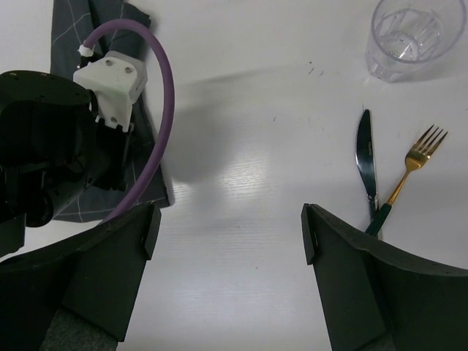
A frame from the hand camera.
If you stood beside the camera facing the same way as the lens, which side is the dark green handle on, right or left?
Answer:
Right
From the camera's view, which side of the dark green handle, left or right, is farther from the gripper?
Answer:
Right
